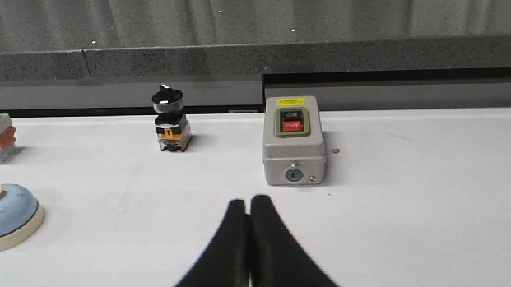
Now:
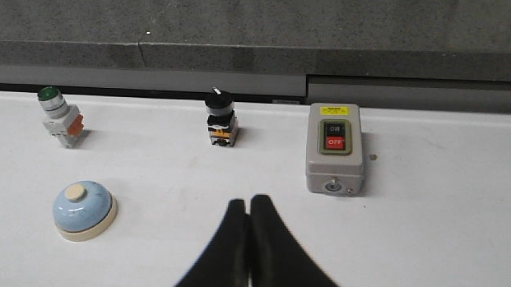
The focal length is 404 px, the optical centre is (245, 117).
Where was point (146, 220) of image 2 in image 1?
[78, 226]
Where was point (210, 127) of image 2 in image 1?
[158, 127]
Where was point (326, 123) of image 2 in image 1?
[282, 111]
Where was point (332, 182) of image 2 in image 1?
[292, 167]
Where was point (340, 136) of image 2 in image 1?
[297, 120]
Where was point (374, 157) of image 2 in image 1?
[337, 150]
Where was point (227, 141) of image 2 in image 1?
[178, 146]
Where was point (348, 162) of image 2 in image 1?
[307, 142]
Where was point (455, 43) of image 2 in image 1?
[406, 33]
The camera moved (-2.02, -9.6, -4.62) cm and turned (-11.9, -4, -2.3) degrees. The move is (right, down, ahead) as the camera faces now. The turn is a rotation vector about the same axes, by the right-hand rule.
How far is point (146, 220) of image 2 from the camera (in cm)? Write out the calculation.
Same point in image 1: (78, 226)
Lens distortion: small
Without the rotation = (78, 226) rotated by (11.9, 4, 2.3) degrees = (112, 132)
Shift in y = 132 − 220 = -88 px
Pixels from centre = 132 − 117 = 15 px
Depth = (focal length × move down − pixels from centre × move ahead) ÷ shift = (404 × (-9.6) − 15 × (-4.62)) ÷ (-88) = (-3878.4 − (-69.3)) ÷ (-88) = -3809.1 ÷ (-88) = 43.3 cm
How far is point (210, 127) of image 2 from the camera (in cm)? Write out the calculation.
Same point in image 1: (158, 127)
Lens distortion: small
Without the rotation = (158, 127) rotated by (11.9, 4, 2.3) degrees = (187, 40)
Shift in y = 40 − 127 = -87 px
Pixels from centre = 40 − 117 = -77 px
Depth = (focal length × move down − pixels from centre × move ahead) ÷ shift = (404 × (-9.6) − (-77) × (-4.62)) ÷ (-87) = (-3878.4 − 355.74) ÷ (-87) = -4234.14 ÷ (-87) = 48.7 cm
